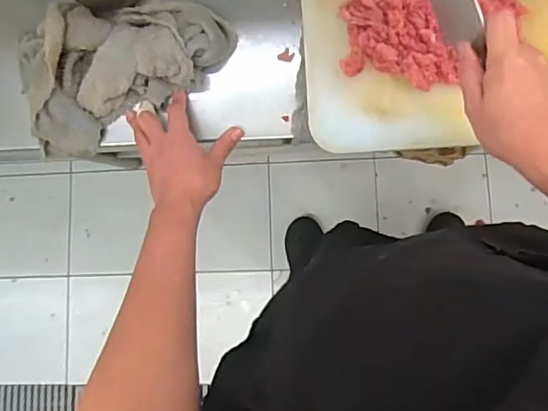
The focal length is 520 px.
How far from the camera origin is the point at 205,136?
0.669 meters

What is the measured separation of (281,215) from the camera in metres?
1.473

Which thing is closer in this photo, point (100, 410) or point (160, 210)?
point (100, 410)

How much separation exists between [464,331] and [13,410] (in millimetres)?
1730

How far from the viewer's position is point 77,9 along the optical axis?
64.0 centimetres

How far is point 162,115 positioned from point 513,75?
41.6 centimetres

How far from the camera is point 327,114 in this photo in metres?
0.612

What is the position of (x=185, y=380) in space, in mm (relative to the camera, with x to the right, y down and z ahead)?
(-70, 135, 437)

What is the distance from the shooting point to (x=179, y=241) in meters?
0.512

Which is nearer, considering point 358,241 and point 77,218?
point 358,241

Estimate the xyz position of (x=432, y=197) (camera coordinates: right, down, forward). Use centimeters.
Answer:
(42.8, -2.6, 140.9)

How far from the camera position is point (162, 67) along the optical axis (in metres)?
0.618

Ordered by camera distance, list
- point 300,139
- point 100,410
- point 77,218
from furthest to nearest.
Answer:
point 77,218 > point 300,139 > point 100,410

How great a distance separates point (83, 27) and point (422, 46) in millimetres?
419

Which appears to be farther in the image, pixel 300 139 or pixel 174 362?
pixel 300 139

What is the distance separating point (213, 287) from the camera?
4.775ft

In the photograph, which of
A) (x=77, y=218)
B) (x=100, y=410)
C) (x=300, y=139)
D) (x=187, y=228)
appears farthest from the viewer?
(x=77, y=218)

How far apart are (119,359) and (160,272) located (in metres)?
0.084

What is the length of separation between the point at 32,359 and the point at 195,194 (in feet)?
4.074

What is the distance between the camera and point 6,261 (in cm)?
162.7

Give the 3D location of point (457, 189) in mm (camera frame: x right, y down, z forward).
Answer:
(486, -46, 1382)

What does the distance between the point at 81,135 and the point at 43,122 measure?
48 mm

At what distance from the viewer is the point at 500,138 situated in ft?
1.415
